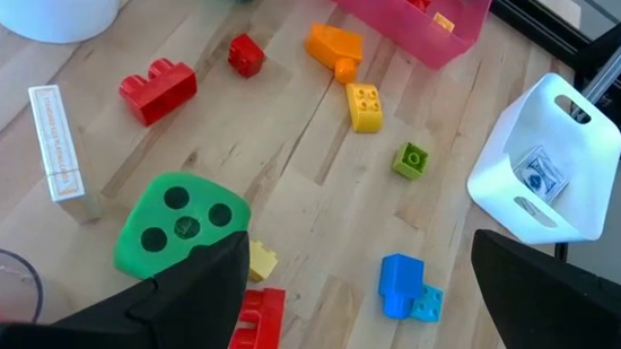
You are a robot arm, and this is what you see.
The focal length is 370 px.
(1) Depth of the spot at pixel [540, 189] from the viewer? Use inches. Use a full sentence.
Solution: The range from the camera to the spot at pixel [540, 189] is 18.2in.
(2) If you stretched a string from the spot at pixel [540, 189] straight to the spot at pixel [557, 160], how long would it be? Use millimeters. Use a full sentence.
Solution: The real-world distance between the spot at pixel [540, 189] and the spot at pixel [557, 160] is approximately 66mm.
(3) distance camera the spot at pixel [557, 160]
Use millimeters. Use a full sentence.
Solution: The spot at pixel [557, 160] lies at roughly 492mm from the camera.
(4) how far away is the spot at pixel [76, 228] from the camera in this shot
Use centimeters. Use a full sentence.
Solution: The spot at pixel [76, 228] is at a depth of 31.3cm.
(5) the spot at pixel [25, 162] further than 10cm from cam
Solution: Yes
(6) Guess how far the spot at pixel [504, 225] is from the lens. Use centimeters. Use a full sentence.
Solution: Measured from the camera, the spot at pixel [504, 225] is 44.5cm away.
